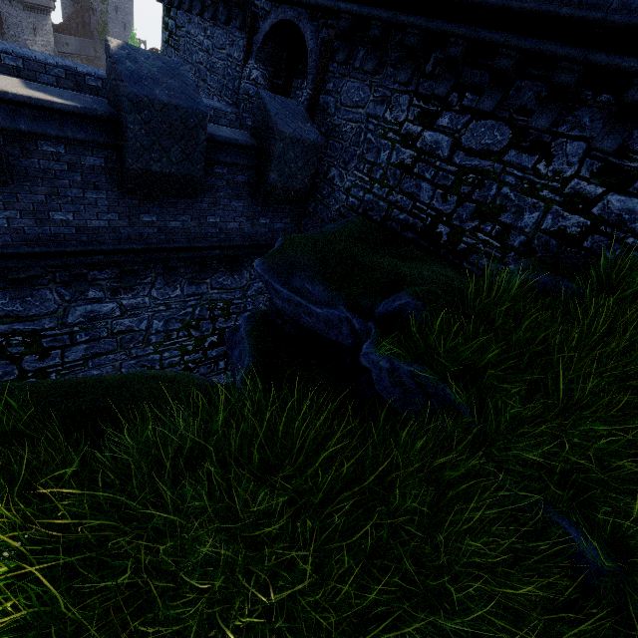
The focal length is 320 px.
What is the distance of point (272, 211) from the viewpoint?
8.93 m

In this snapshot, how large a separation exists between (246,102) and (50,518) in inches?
478

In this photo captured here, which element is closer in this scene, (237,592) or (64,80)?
(237,592)

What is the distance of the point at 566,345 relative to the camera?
12.2 feet

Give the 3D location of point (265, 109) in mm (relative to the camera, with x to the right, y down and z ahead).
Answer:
(-1213, -4772, 7254)

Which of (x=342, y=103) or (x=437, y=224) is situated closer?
(x=437, y=224)

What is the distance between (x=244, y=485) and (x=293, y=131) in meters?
7.35

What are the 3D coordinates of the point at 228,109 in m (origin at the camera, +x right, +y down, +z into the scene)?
(-2.93, -6.81, 10.36)

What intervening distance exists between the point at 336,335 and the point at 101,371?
799 centimetres

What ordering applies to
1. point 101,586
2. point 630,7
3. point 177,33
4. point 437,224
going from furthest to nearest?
point 177,33 > point 437,224 > point 630,7 > point 101,586

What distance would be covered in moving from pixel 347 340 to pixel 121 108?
5448 millimetres

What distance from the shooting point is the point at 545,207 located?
544 cm

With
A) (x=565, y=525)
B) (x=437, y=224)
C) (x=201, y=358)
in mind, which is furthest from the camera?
(x=201, y=358)

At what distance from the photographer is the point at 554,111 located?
5031 mm

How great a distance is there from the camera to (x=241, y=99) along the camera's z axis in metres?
10.6

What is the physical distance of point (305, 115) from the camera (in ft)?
26.3

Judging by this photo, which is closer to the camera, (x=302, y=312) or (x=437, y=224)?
(x=302, y=312)

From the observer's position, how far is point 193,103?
228 inches

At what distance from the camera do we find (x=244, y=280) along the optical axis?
34.9 feet

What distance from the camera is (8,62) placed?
6.98 m

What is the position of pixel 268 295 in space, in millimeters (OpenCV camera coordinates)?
(-1873, -871, 11867)

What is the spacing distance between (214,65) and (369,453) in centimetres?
1435

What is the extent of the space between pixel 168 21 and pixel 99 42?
280 ft
